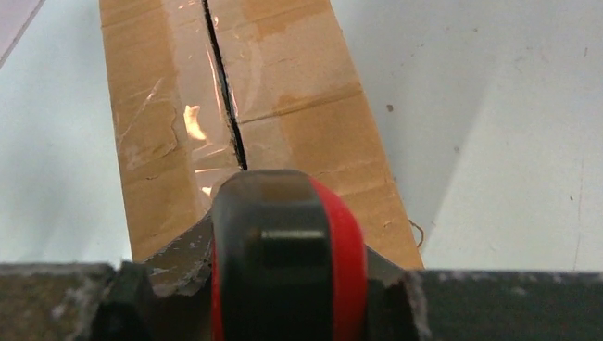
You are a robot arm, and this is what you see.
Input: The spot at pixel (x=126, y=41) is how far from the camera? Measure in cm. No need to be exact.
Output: 23 centimetres
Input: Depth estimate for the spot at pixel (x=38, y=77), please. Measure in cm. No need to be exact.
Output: 47 centimetres
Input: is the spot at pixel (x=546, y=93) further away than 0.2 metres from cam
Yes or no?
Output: yes
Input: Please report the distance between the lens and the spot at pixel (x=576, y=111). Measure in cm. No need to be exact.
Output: 40 centimetres
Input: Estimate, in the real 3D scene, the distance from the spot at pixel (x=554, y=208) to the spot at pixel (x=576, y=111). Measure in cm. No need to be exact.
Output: 10 centimetres
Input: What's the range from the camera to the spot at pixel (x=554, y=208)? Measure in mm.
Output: 381 millimetres
